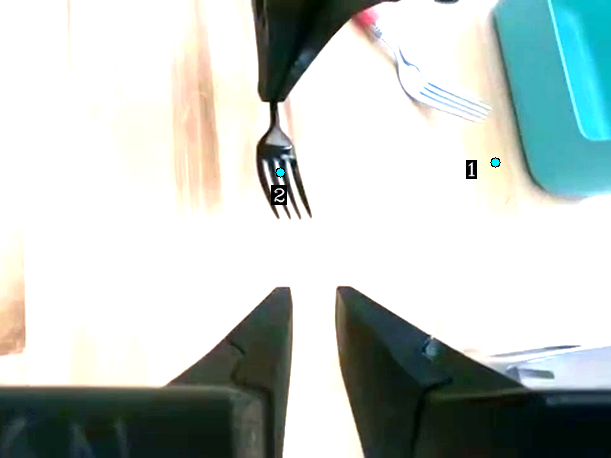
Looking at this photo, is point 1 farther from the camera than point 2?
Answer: yes
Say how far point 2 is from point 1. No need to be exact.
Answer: ~7 inches
